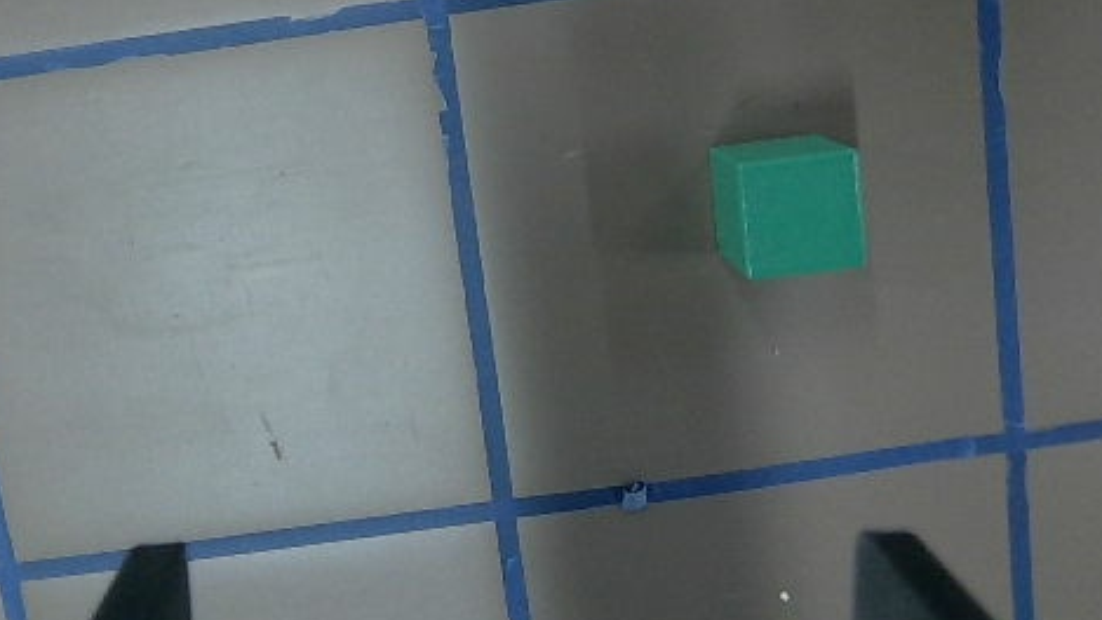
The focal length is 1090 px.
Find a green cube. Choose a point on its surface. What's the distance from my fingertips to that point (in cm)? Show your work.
Where the fingertips would meet: pixel (513, 561), depth ≈ 16.0 cm
Green cube: pixel (790, 219), depth ≈ 43.9 cm
Forward = object depth - fingertip depth = 43.9 - 16.0 = 27.9 cm
Right of the fingertips ≈ 13.3 cm
Down from the fingertips ≈ -3.8 cm
Straight-line distance = √(forward² + right² + down²) = √(27.9² + 13.3² + (-3.8)²) = 31.1 cm
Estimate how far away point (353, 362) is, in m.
0.503
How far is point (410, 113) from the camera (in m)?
0.485
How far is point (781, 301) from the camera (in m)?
0.497
